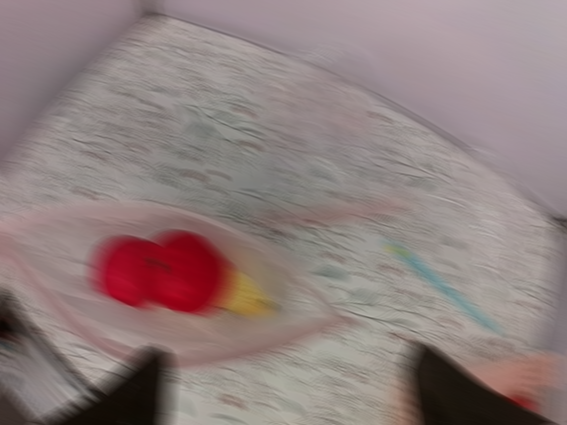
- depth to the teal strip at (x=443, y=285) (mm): 435
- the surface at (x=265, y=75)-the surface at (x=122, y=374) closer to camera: surface at (x=122, y=374)
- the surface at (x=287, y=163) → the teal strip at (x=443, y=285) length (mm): 327
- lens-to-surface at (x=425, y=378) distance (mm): 79
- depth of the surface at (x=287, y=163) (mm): 492
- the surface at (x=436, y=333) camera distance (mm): 407
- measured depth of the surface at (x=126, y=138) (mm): 491
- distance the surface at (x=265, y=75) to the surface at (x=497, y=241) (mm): 554
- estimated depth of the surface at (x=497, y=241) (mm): 470
